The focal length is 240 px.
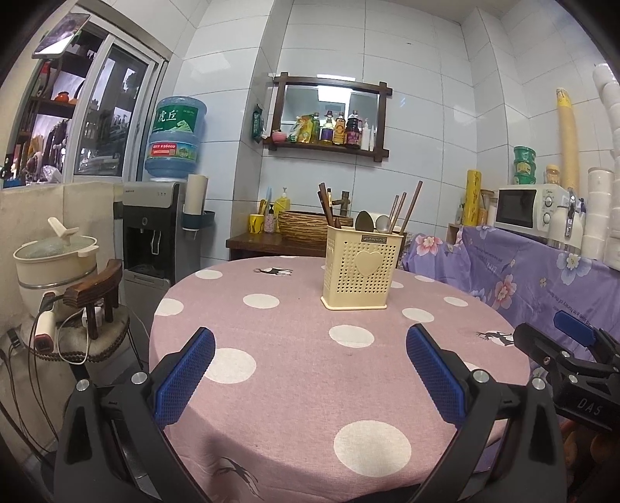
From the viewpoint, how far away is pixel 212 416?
172mm

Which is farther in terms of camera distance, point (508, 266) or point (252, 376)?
point (508, 266)

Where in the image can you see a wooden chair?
(97, 293)

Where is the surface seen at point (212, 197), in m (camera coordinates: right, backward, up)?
(-0.481, -1.071, 0.308)

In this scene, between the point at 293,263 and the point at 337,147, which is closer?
the point at 293,263

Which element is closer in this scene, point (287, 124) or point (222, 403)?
point (222, 403)

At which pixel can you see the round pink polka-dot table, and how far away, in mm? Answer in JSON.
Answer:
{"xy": [294, 371], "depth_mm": 260}

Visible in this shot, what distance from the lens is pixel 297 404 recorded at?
0.680 feet

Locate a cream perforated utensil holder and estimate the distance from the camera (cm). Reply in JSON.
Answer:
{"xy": [360, 266], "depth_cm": 43.3}

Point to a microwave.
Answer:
(527,206)

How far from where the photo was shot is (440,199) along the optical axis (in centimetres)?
138.0

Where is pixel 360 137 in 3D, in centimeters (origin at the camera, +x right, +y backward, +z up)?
(29.4, -124.2, 72.0)

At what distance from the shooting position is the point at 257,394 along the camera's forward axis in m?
0.213

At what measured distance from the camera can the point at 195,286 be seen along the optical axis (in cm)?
47.3

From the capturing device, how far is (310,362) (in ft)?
0.924

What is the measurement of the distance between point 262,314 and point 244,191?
0.964m

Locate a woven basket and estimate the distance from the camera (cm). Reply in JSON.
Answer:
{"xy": [302, 226], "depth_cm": 105.7}

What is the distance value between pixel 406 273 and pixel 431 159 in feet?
3.310

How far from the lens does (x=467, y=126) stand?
1232mm

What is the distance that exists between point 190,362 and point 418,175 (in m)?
1.590

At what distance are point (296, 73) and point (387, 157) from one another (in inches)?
33.75

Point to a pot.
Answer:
[54, 259]

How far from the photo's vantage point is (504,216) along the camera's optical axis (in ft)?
3.048
